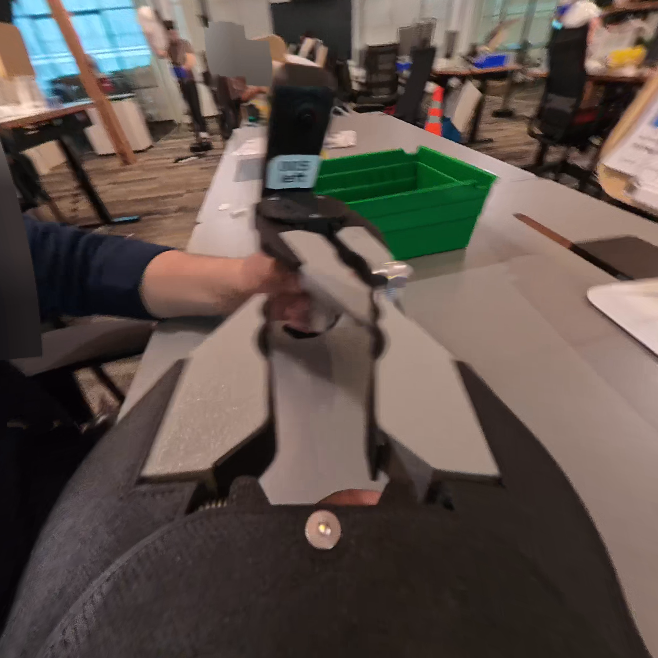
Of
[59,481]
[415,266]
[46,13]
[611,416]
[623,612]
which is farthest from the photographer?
[46,13]

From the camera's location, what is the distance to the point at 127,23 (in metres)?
4.696

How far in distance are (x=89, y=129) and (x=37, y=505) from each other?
6012mm

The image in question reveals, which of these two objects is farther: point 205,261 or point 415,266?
point 415,266

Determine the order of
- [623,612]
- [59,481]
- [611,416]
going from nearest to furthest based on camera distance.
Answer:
[623,612], [611,416], [59,481]

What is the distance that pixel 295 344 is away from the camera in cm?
33.0

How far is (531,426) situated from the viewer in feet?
0.808

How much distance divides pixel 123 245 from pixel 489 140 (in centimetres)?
496.4

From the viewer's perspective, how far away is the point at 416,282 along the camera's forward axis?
404 millimetres

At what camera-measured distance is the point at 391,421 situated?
0.243 feet

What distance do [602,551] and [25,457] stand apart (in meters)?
0.405

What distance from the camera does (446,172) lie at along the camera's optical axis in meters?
0.486

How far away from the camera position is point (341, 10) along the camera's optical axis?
4.779m

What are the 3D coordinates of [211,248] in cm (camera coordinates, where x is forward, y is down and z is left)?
(51.5, -14.2, 20.5)

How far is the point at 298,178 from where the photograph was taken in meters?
0.239

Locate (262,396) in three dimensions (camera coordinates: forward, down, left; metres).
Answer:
(0.080, 0.018, 0.018)

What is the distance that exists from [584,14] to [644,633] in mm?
3662

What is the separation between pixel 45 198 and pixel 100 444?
219.4cm

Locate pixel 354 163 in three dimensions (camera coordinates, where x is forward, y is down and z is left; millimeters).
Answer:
(523, -293, -45)

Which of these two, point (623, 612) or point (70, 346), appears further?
point (70, 346)

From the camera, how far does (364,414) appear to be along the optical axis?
26.2cm

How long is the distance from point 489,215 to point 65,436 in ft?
2.283

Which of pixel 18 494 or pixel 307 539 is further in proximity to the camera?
pixel 18 494
